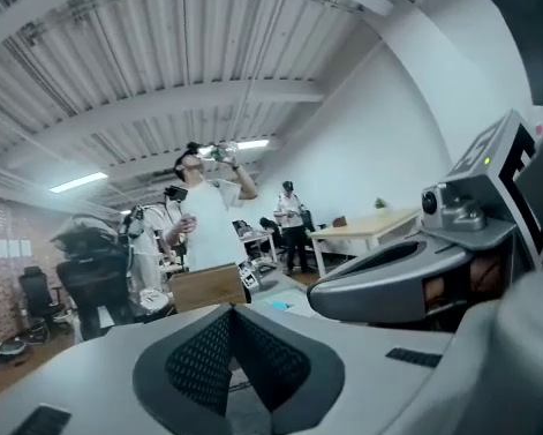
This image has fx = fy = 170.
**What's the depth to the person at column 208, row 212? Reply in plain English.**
Around 1.05 meters.

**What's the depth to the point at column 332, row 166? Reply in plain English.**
Around 3.10 meters.

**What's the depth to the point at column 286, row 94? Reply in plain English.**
Around 2.31 meters.

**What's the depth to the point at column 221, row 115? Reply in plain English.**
Around 2.77 meters.

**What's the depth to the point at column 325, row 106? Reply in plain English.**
Around 2.76 meters.

